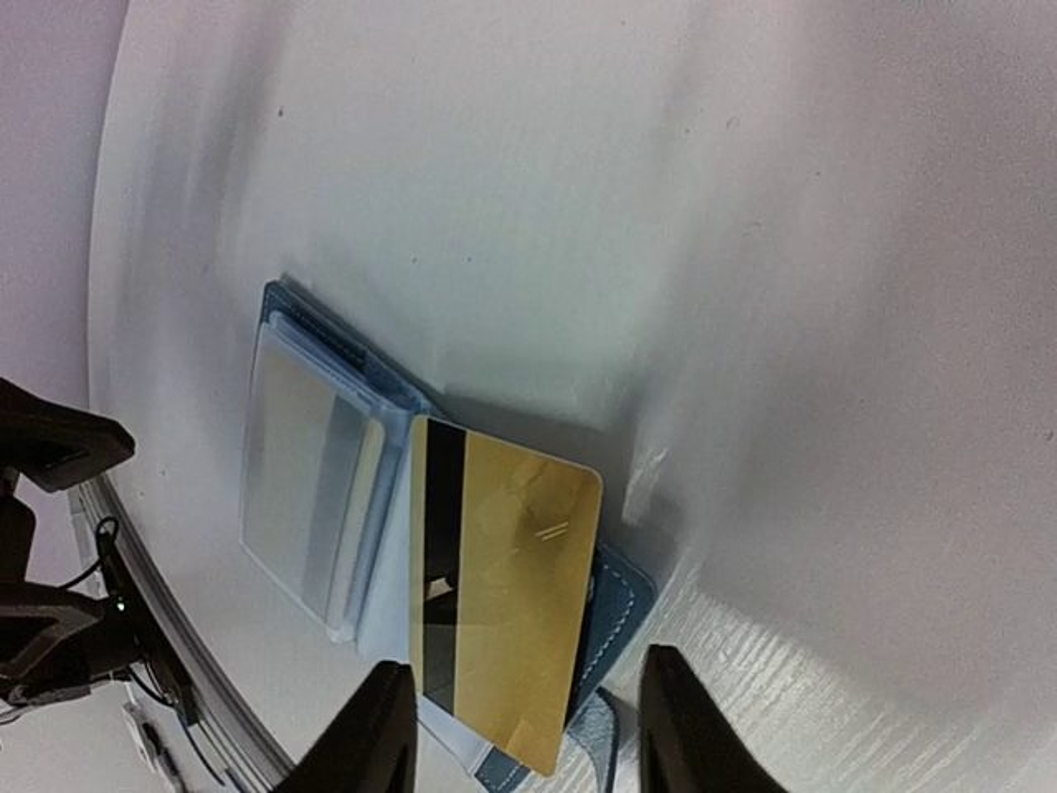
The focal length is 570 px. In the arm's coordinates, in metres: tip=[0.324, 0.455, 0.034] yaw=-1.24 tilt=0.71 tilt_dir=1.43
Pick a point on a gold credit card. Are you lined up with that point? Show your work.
Gold credit card: pixel (504, 512)
Going straight down, the gripper lands at: (582, 631)
Error right in the image ≈ -0.021 m
Error up in the image ≈ 0.022 m
Image right, in the arm's axes = (cos(yaw), sin(yaw)) = (cos(-1.24), sin(-1.24)) = (0.325, -0.946)
Image up, in the arm's axes = (-sin(yaw), cos(yaw)) = (0.946, 0.325)
Move = error right * image right + error up * image up = -0.021 * (0.325, -0.946) + 0.022 * (0.946, 0.325) = (0.014, 0.027) m
Target = tip + move = (0.324, 0.455) + (0.014, 0.027) = (0.338, 0.482) m
Distance to move = sqrt(0.014^2 + 0.027^2) = 0.030 m
Lined up (within 0.02 m)? 0.030 >= 0.02, so no
